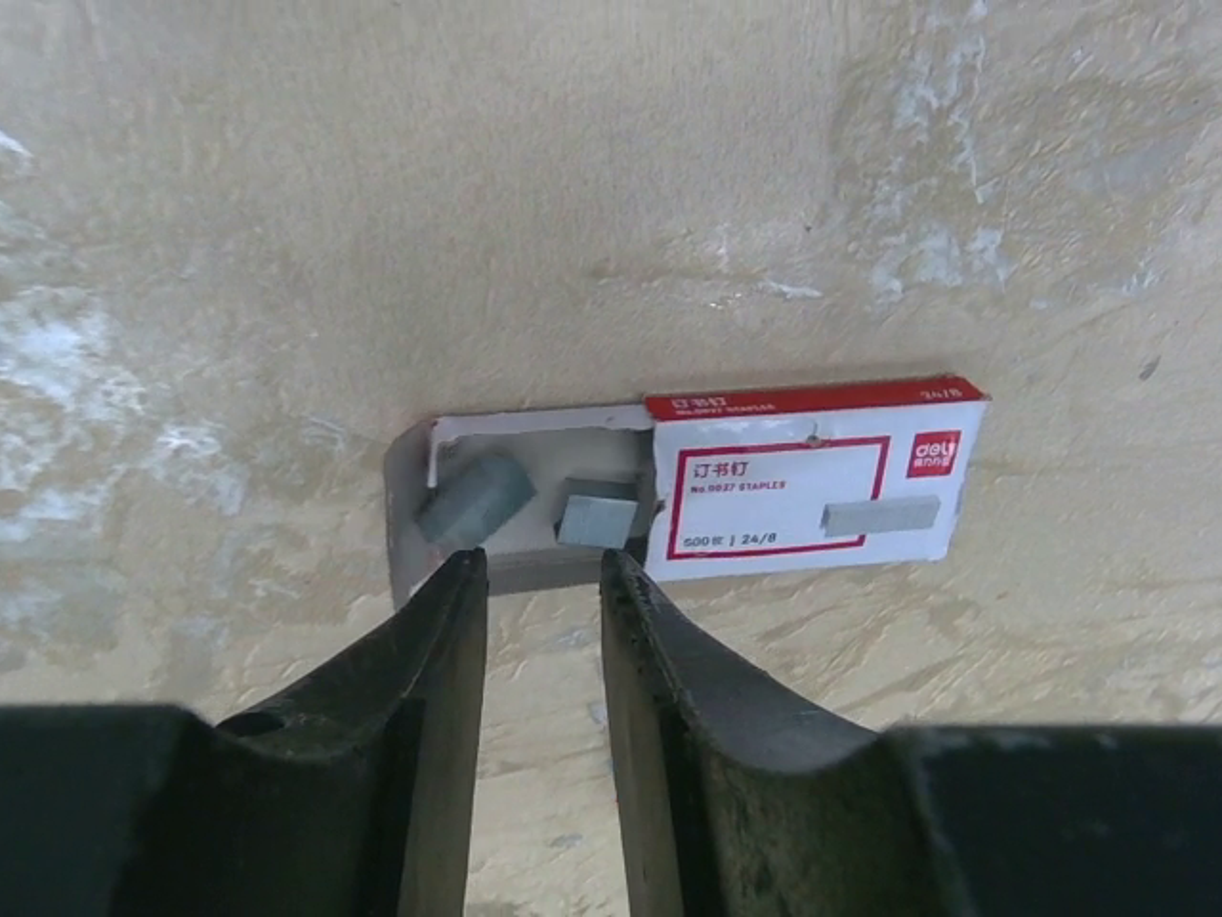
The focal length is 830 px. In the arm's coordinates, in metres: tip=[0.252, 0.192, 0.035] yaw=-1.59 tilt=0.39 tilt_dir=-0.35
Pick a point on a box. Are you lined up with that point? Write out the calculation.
Box: pixel (789, 478)
Spot straight below the gripper: (524, 545)
Offset right in the image ≈ 0.051 m
Offset up in the image ≈ 0.016 m
Image right, in the arm's axes = (cos(yaw), sin(yaw)) = (cos(-1.59), sin(-1.59)) = (-0.019, -1.000)
Image up, in the arm's axes = (-sin(yaw), cos(yaw)) = (1.000, -0.019)
Move = offset right · image right + offset up · image up = 0.051 · (-0.019, -1.000) + 0.016 · (1.000, -0.019) = (0.015, -0.051) m
Target = tip + move = (0.252, 0.192) + (0.015, -0.051) = (0.267, 0.141) m
Length of the move = √(0.015² + (-0.051)²) = 0.053 m
Lined up (within 0.02 m)? 0.053 ≥ 0.02, so no
